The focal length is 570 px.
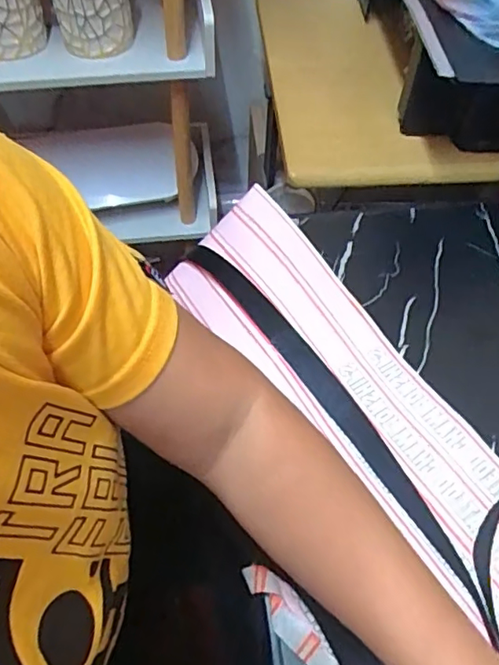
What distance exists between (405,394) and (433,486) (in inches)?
3.24

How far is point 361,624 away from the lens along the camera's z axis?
13.34 inches

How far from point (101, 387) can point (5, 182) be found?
113 mm

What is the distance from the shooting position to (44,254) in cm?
24.8

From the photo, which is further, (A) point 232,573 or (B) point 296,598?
(A) point 232,573

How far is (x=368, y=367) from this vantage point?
519mm

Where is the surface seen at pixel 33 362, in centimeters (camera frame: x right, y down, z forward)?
(-9.7, 1.3, 25.2)

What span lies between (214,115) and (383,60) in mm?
556

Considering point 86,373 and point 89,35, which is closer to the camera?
point 86,373

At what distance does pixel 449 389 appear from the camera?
53.4cm

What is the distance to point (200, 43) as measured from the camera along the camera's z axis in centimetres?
79.0

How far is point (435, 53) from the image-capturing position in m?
0.543

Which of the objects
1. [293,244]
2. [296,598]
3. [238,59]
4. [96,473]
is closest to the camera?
[96,473]

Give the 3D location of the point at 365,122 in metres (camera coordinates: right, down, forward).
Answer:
(0.146, -0.266, 0.707)

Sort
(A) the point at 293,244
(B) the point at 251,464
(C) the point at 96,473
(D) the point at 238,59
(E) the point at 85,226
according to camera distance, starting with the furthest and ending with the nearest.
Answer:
1. (D) the point at 238,59
2. (A) the point at 293,244
3. (B) the point at 251,464
4. (C) the point at 96,473
5. (E) the point at 85,226

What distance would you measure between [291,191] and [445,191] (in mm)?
267

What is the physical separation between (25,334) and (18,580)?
130 mm

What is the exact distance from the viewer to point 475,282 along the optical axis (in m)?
0.592

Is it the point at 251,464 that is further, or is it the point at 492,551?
the point at 492,551

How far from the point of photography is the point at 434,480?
1.532ft

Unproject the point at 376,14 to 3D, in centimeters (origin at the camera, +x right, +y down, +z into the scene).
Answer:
(18.9, -47.3, 82.4)

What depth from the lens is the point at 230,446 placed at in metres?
0.351

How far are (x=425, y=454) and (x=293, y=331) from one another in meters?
0.153
